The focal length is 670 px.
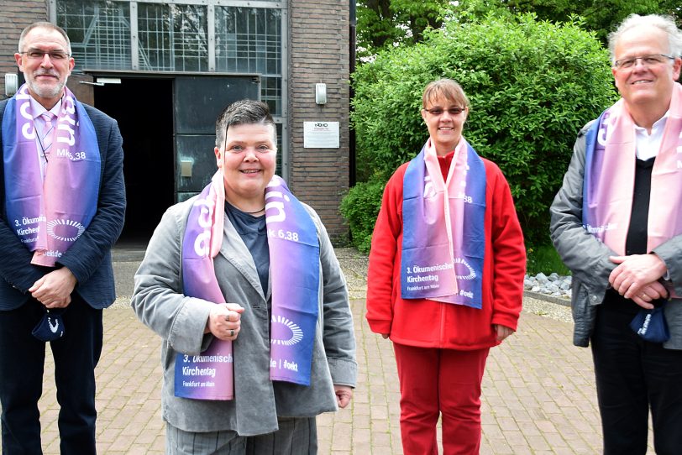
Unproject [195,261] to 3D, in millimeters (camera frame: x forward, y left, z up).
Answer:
(2332, 506, -118)

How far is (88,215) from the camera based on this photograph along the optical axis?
329cm

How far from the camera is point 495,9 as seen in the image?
14.7 meters

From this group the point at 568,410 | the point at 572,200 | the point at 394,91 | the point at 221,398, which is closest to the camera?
the point at 221,398

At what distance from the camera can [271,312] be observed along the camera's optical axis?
7.86 ft

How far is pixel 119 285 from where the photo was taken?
9156mm

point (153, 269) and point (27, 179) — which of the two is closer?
point (153, 269)

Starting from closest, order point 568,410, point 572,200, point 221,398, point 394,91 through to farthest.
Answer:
point 221,398 < point 572,200 < point 568,410 < point 394,91

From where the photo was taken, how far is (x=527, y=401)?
497cm

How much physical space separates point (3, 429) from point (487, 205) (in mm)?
2583

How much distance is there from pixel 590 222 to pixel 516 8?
15.0 metres

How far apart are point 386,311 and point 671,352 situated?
1.29 metres

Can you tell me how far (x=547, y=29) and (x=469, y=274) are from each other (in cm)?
729

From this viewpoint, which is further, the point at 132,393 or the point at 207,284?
the point at 132,393

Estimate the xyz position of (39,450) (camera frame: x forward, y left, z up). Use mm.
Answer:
(3264, 1466, -1083)

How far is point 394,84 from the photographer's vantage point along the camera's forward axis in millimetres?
10289

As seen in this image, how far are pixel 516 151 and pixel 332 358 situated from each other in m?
6.77

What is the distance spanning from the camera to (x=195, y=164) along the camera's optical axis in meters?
11.4

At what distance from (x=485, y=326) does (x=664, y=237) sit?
0.93m

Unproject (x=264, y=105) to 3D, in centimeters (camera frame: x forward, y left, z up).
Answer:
(254, 29, 46)

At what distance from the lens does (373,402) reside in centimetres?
495

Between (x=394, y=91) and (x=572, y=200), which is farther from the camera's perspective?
(x=394, y=91)

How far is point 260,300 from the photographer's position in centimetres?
240
